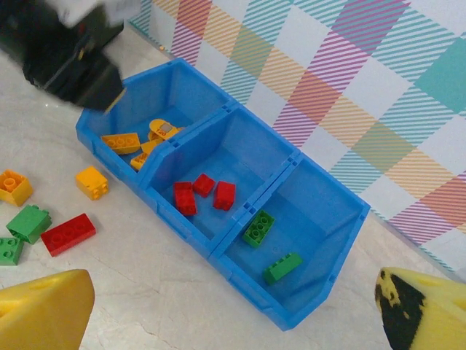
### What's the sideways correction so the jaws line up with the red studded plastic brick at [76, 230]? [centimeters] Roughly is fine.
22 cm left.

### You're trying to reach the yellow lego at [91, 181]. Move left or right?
Confirmed: left.

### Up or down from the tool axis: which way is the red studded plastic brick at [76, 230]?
It's down.

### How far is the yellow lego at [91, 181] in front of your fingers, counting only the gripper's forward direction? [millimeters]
Looks like 329 mm.

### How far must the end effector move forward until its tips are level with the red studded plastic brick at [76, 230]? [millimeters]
It's 265 mm.

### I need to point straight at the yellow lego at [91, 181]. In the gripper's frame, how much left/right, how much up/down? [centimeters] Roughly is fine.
Move 22 cm left and 13 cm down.

